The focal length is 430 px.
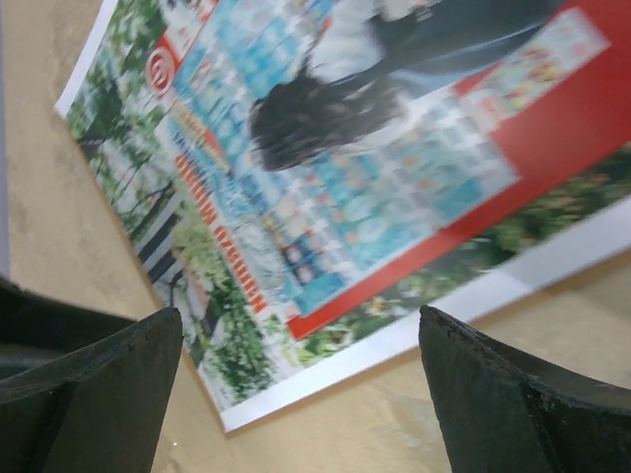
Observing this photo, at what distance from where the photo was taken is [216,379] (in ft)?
1.001

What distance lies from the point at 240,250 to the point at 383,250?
99 mm

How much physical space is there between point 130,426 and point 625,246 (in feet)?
0.546

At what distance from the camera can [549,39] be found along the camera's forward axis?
0.151m

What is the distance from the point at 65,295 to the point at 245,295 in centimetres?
27.1

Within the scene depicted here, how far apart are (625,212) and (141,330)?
6.34 inches

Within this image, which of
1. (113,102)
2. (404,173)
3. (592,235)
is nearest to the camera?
(592,235)

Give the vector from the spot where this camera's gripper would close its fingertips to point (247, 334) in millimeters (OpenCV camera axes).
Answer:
(-38, 35, 127)

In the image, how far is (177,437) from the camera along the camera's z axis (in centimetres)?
35.7

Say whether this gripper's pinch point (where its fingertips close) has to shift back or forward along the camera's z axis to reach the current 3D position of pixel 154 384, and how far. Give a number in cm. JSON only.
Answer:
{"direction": "back", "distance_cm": 2.9}

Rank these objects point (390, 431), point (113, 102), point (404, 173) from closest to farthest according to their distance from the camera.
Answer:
1. point (404, 173)
2. point (390, 431)
3. point (113, 102)

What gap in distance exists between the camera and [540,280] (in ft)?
0.552

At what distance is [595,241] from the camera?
0.510 feet

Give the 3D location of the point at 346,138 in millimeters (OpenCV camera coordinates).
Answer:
(15, -47, 205)

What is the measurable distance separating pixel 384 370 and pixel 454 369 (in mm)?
112

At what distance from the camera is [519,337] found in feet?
0.583

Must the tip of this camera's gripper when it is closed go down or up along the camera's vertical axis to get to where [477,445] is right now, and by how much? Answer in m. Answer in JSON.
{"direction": "down", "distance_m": 0.020}

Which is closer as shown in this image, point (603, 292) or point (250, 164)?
point (603, 292)

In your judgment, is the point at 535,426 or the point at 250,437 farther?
the point at 250,437

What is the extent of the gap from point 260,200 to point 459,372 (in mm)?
161

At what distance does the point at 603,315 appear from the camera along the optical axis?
0.521ft

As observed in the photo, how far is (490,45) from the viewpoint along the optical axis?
0.531 ft

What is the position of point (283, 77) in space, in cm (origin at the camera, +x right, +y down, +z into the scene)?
(-1.7, -8.1, 21.8)

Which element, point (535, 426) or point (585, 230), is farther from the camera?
point (585, 230)

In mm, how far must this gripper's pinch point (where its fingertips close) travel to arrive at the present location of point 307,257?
87

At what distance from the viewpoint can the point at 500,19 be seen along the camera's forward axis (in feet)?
0.518

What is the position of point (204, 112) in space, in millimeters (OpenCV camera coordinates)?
(-67, -74, 256)
